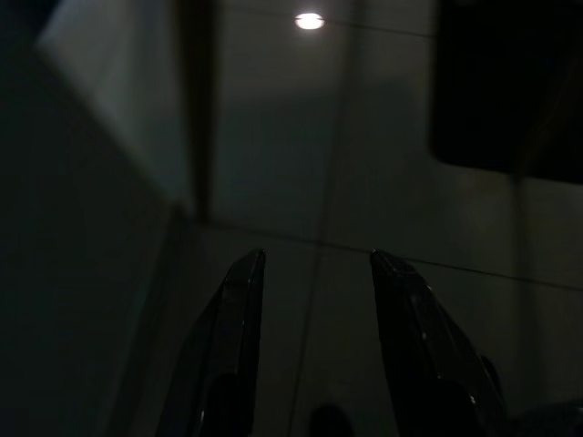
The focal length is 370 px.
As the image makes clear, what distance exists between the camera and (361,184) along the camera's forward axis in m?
0.783

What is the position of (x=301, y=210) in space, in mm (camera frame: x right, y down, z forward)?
(22, -21, 762)

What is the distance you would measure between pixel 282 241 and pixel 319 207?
0.108m

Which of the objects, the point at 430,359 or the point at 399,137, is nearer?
the point at 430,359

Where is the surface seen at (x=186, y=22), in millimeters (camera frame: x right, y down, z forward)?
(-109, -207, 373)

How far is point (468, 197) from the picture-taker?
776 millimetres

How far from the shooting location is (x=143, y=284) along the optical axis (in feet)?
1.948

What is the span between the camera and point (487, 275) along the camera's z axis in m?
0.733

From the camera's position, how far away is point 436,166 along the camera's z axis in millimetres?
794

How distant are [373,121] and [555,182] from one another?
41.8 centimetres

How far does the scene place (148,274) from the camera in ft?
1.979

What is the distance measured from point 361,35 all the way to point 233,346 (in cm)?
96.0

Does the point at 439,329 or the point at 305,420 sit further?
the point at 305,420

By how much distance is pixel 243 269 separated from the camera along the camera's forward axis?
0.092m

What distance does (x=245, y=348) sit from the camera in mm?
73

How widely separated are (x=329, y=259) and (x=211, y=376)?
2.191ft

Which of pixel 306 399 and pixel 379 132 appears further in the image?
pixel 379 132

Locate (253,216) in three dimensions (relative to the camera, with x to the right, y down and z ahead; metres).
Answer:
(-0.078, -0.010, 0.758)

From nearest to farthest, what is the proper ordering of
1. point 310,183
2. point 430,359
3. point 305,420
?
point 430,359 < point 305,420 < point 310,183

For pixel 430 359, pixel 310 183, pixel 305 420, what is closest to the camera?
pixel 430 359

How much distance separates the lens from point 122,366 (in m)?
0.563

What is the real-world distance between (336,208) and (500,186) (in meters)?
0.364

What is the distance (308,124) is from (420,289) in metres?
0.777
